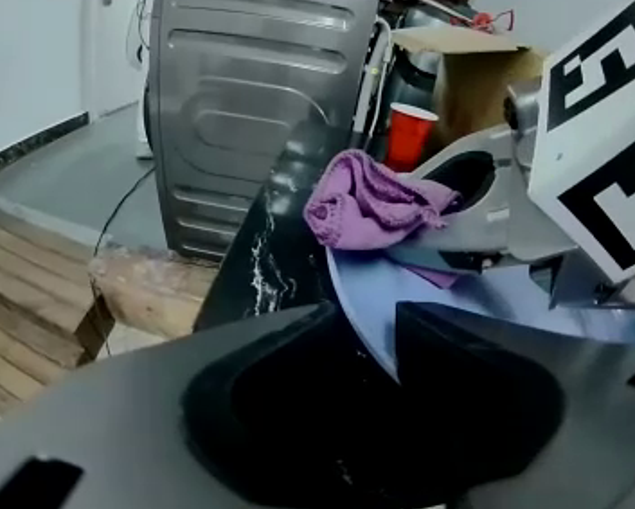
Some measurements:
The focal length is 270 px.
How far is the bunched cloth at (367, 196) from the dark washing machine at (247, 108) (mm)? 556 mm
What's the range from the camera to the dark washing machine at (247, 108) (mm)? 559 mm
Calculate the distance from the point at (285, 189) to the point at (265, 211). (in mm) 42 mm
